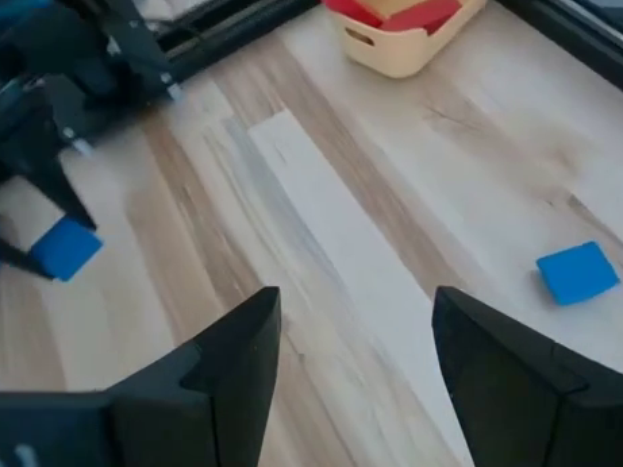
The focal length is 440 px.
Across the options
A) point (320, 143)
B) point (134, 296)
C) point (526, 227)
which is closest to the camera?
point (526, 227)

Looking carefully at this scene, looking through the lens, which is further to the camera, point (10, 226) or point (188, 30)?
point (188, 30)

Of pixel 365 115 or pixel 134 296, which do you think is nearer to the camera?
pixel 134 296

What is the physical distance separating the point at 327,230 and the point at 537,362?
27.9cm

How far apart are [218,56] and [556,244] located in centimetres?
36.4

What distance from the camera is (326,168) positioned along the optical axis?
1.215ft

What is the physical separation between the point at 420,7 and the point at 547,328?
30.7 cm

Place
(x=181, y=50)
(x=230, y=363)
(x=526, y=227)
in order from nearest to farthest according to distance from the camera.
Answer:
1. (x=230, y=363)
2. (x=526, y=227)
3. (x=181, y=50)

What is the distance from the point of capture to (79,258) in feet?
0.822

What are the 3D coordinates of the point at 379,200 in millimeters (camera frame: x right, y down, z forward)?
(54, -26, 346)

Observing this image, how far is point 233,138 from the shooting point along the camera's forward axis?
16.03 inches

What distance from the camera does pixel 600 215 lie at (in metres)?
0.303

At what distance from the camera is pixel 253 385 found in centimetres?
7.7

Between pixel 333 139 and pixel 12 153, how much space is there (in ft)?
0.774

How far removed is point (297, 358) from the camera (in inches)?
11.96

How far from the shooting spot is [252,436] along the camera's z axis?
3.07 inches

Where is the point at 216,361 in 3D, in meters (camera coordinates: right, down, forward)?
(-0.015, 0.020, 0.068)

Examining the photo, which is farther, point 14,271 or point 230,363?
point 14,271

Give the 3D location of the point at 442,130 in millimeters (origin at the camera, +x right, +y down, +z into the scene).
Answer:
(109, -86, 362)

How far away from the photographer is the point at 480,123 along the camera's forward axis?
14.06 inches

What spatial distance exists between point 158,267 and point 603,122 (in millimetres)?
372

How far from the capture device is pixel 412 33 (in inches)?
13.34

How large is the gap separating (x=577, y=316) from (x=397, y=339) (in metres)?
0.116
